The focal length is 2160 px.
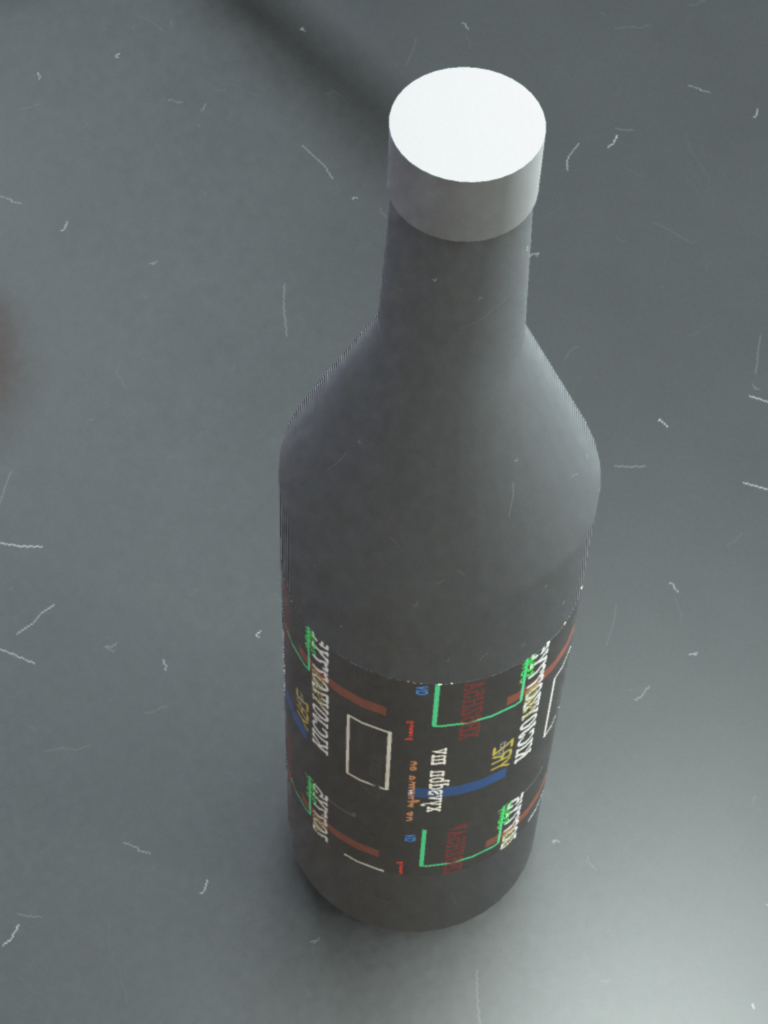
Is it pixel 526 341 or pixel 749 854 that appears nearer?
pixel 526 341

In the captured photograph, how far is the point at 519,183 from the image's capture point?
1.349 feet

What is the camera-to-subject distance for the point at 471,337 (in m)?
0.444

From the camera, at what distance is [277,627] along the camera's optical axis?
0.700m

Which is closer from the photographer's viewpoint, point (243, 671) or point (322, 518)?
point (322, 518)

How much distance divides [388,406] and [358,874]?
198mm

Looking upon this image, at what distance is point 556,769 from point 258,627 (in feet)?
0.351

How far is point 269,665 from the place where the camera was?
0.692 metres

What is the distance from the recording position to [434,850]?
1.955 ft

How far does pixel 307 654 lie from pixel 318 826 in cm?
9.1

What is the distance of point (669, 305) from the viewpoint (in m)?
0.779

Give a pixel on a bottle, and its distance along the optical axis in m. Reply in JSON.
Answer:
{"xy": [434, 536], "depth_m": 0.478}

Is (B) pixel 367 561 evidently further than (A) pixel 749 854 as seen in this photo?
No

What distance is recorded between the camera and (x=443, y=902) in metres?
0.627

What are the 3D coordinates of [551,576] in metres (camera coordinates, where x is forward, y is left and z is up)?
(0.496, -0.038, -0.015)

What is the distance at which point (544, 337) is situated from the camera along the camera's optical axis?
76.9 cm

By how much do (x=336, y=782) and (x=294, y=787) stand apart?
0.132ft

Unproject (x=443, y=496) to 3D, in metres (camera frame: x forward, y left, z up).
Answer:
(0.472, -0.013, 0.003)
